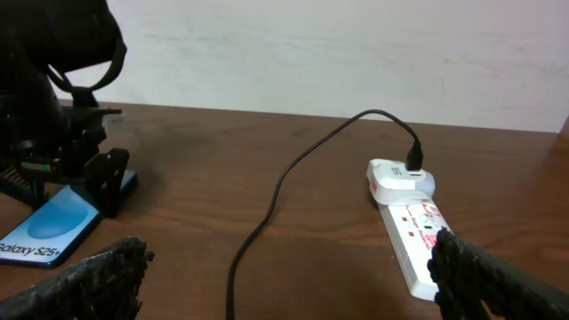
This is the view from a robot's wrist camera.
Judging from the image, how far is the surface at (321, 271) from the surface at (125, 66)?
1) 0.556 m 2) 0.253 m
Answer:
1
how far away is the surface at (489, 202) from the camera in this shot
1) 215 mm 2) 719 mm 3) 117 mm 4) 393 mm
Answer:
4
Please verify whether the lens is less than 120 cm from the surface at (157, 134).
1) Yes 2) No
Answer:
1
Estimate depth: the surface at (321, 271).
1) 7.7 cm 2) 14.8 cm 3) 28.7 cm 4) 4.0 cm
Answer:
3
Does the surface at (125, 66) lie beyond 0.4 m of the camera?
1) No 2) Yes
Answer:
2
